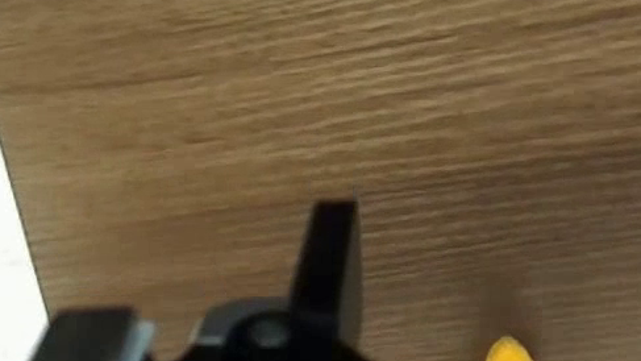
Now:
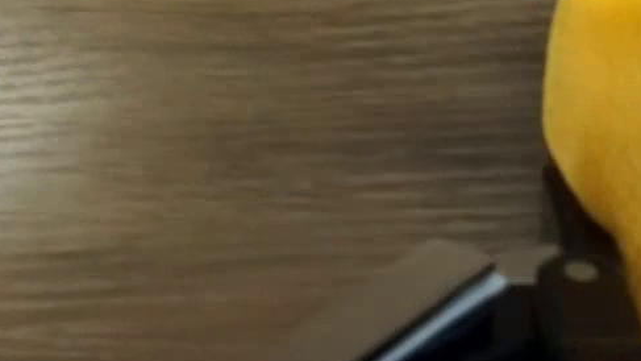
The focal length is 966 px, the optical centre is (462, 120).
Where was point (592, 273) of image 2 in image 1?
on the gripper
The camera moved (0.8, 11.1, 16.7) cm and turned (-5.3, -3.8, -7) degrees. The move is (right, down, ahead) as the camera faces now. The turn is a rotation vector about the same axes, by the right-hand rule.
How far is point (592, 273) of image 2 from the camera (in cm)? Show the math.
Match in image 1: it moves with the camera, so can't triangulate
Depth by eye ≈ 12.9 cm
